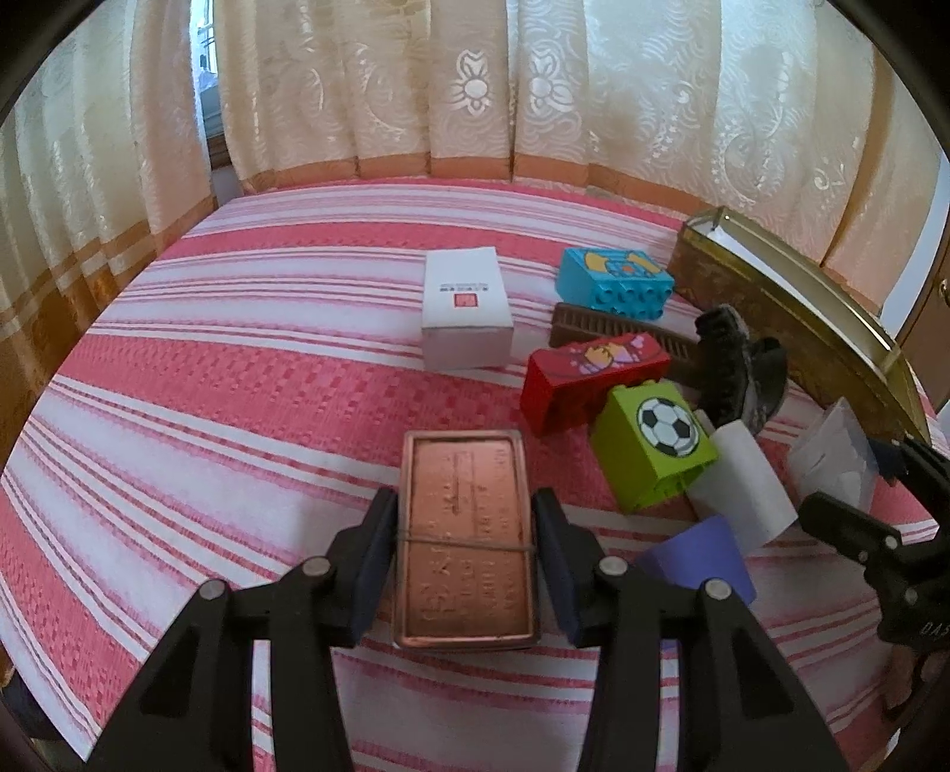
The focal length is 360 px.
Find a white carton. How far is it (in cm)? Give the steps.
Pixel: (466, 315)
Opposite edges: (422, 311), (509, 305)
Size in pixels = √((509 - 422)² + (311 - 305)²) = 87 px
Physical size ≈ 4.0 cm
Depth = focal length · physical size / size in pixels = 360 · 4.0 / 87 = 16.6 cm
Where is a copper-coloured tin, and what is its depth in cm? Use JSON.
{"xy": [466, 591], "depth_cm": 9.3}
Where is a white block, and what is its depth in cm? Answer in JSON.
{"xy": [740, 489], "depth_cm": 9.8}
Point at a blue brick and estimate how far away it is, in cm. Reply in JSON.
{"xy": [624, 282], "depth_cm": 18.1}
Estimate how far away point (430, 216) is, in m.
0.294
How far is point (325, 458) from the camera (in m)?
0.140
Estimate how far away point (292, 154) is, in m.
0.347
